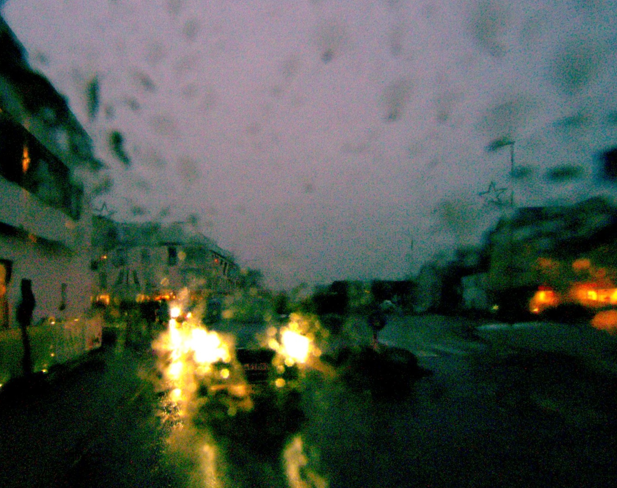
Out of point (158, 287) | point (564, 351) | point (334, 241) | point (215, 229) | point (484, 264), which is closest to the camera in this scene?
point (334, 241)

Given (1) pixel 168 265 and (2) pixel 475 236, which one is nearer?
(1) pixel 168 265

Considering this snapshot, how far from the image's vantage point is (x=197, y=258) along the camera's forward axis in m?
50.7

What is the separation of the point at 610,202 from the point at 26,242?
160 feet

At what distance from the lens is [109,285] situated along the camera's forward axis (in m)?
49.9

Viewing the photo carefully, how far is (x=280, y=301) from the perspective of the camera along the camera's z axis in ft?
105

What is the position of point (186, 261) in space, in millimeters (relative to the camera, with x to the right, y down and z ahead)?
(-15287, 2018, 46981)

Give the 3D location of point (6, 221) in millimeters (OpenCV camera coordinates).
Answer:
(-7584, -654, 8782)

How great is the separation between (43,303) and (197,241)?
4144 centimetres

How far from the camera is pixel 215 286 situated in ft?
197

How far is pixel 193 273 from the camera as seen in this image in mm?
50403

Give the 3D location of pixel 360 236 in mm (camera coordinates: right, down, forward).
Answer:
(939, -107, 8265)

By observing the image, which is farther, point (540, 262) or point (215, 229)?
point (215, 229)

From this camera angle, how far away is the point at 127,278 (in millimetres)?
50141

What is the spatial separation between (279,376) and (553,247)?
142 feet

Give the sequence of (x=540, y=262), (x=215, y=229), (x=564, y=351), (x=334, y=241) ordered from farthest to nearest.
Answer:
1. (x=215, y=229)
2. (x=540, y=262)
3. (x=564, y=351)
4. (x=334, y=241)

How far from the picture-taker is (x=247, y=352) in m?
5.80

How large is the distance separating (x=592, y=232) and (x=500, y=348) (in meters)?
31.6

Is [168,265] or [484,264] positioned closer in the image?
[168,265]

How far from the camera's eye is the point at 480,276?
63429mm

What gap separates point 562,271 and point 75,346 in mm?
44239

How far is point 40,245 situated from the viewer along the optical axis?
34.1 ft

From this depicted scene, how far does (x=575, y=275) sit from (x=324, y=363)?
37830mm
